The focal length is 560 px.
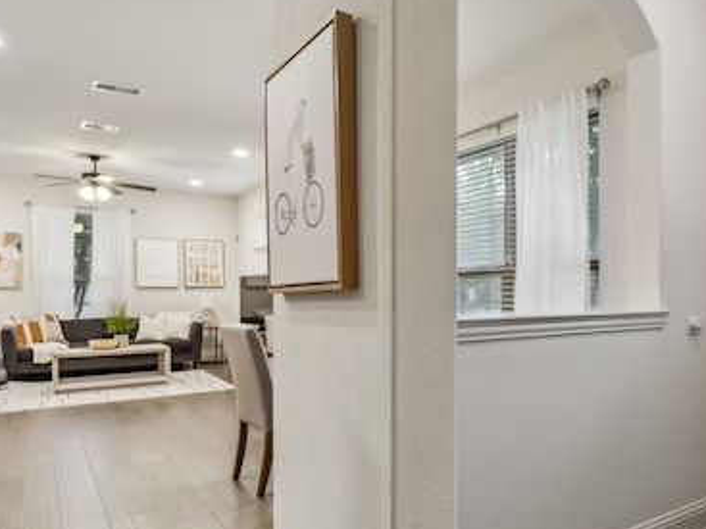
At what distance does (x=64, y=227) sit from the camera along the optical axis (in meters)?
8.68

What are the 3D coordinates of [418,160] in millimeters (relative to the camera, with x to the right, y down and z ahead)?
(132, -201, 1100)

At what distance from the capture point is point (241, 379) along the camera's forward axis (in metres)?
3.32

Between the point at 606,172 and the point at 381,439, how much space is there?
99.6 inches

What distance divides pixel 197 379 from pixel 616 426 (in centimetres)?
581

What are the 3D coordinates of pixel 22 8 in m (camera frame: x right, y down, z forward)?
(-1.79, -1.40, 3.43)

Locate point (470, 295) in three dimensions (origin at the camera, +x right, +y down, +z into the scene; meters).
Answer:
(0.89, 0.24, 4.14)

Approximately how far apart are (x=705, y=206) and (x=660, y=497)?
1.33 meters

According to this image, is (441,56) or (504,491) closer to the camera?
(441,56)

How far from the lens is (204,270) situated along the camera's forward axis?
31.4 feet

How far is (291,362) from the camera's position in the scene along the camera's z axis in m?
1.52

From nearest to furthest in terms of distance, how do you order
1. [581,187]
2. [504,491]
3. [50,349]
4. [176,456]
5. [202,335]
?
[504,491], [581,187], [176,456], [50,349], [202,335]

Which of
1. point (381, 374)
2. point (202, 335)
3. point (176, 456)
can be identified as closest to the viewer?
point (381, 374)

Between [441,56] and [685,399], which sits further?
[685,399]

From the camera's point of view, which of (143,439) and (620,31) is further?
(143,439)

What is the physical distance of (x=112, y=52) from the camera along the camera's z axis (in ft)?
13.2

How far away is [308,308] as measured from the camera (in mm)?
1420

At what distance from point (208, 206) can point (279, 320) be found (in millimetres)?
8418

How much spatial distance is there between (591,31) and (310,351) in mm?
2771

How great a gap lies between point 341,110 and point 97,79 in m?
3.95

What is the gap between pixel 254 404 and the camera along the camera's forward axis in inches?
126

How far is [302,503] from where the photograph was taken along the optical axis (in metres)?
1.42

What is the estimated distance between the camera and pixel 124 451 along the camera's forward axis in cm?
405
